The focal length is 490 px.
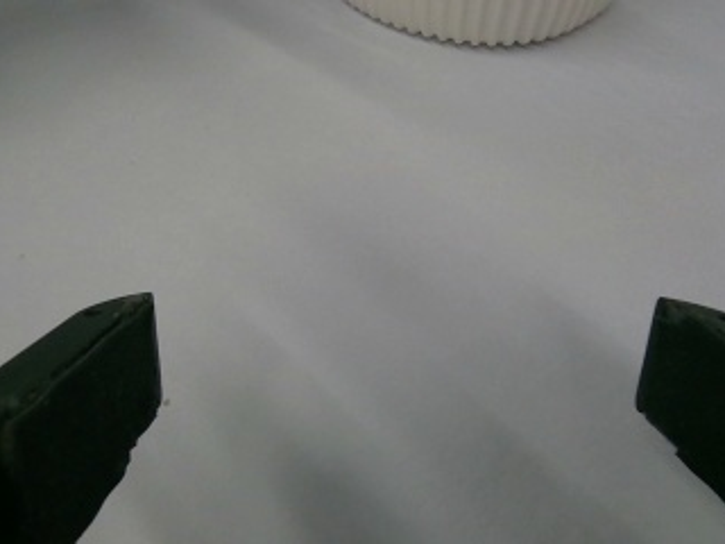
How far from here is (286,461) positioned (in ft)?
0.396

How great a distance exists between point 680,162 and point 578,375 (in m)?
0.095

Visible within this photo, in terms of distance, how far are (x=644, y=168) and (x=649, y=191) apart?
1.1 cm

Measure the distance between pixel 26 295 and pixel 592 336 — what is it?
0.561 feet

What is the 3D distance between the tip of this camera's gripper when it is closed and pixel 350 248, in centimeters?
4.8

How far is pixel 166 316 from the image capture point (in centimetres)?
14.6

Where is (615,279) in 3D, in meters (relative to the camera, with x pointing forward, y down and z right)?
(0.147, 0.002, 0.074)

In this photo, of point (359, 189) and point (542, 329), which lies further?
point (359, 189)

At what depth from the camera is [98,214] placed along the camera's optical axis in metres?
0.171

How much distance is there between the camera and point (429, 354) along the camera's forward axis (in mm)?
135

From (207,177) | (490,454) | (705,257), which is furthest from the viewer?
(207,177)

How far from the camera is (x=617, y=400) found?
0.127 m

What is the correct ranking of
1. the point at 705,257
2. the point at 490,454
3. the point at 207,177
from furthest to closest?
1. the point at 207,177
2. the point at 705,257
3. the point at 490,454

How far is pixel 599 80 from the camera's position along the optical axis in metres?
0.201

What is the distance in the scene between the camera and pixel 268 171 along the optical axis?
0.587 ft

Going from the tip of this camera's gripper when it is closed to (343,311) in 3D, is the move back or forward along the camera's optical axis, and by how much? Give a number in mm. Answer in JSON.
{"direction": "forward", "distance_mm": 31}

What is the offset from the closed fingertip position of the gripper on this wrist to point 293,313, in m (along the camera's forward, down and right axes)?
(0.032, 0.006, -0.026)

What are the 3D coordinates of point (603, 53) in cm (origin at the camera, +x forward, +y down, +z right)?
(21.2, -9.4, 10.3)

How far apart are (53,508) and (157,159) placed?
15.2 centimetres

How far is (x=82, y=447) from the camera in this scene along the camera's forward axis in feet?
0.211

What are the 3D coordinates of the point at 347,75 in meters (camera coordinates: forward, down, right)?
(0.209, -0.084, -0.006)

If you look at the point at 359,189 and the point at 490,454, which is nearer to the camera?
the point at 490,454

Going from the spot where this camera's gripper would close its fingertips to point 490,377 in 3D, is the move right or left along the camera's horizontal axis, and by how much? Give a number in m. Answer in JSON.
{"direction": "right", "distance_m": 0.028}

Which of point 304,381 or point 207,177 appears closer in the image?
point 304,381

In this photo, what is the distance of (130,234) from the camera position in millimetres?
165

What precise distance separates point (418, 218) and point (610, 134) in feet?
0.269

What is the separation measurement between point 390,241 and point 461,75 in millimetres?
92
